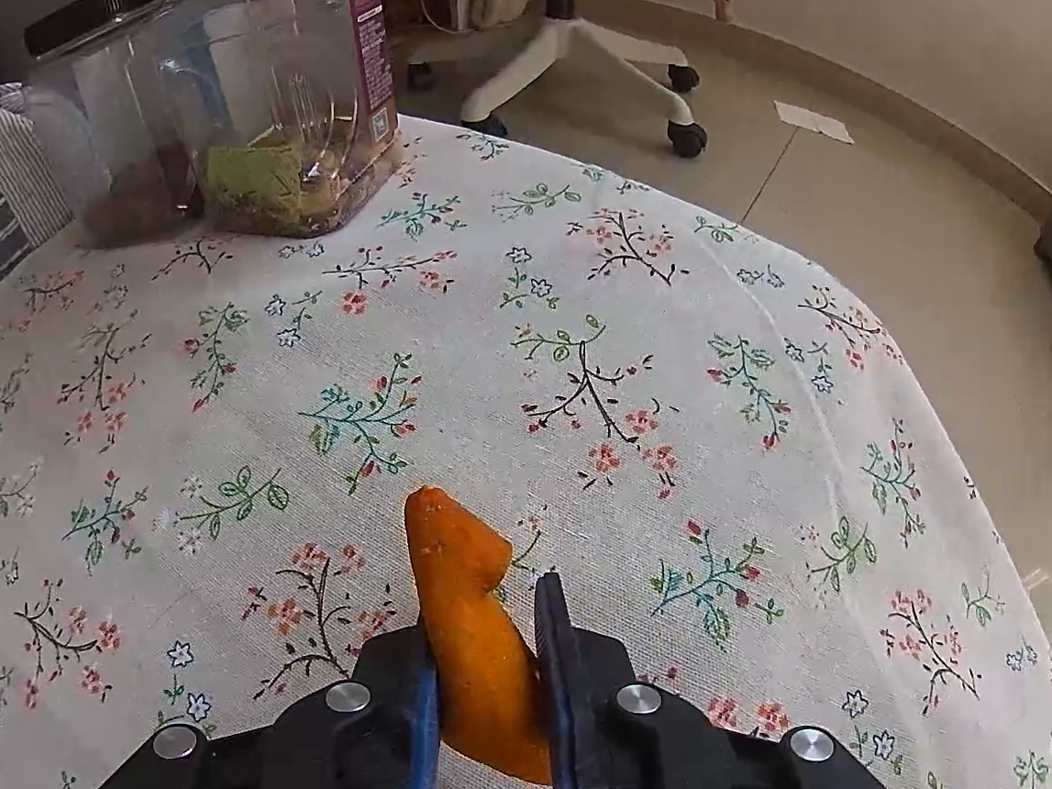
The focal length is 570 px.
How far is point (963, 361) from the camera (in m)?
0.560
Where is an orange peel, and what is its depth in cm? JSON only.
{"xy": [489, 683], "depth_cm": 9.0}
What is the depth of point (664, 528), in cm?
17.1
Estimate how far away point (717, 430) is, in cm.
18.9
